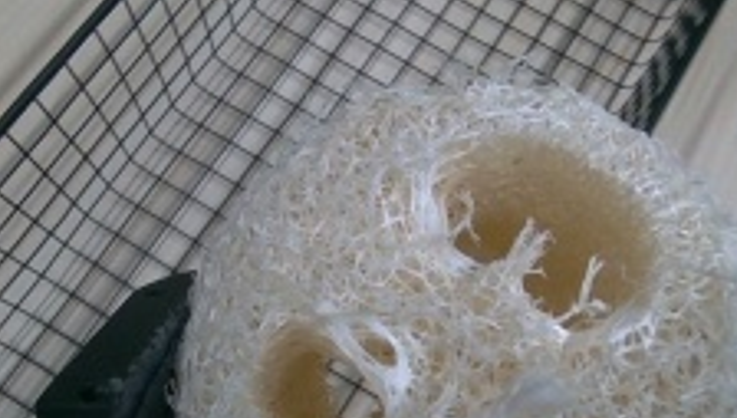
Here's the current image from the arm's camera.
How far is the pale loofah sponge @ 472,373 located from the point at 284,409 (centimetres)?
I'd say 1.7 centimetres.
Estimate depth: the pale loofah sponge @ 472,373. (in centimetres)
I'd estimate 6.0 centimetres.
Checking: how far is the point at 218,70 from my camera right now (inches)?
11.2 inches or so.
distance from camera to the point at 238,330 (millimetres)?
About 64 millimetres.
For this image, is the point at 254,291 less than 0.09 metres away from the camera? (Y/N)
Y
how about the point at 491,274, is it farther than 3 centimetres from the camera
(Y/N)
Y
